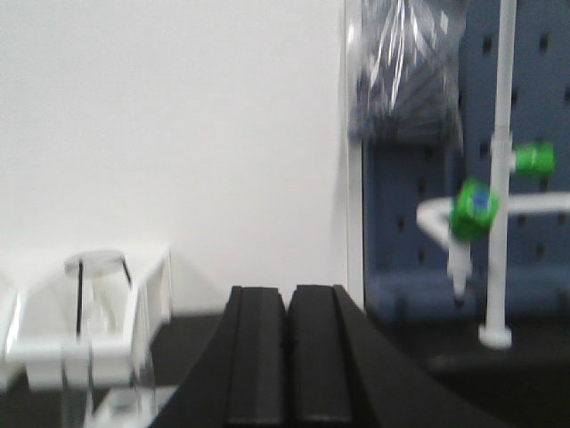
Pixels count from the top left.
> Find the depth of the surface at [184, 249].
0.771 m
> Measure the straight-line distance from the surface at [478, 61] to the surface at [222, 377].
0.754 m
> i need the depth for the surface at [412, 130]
0.668 m
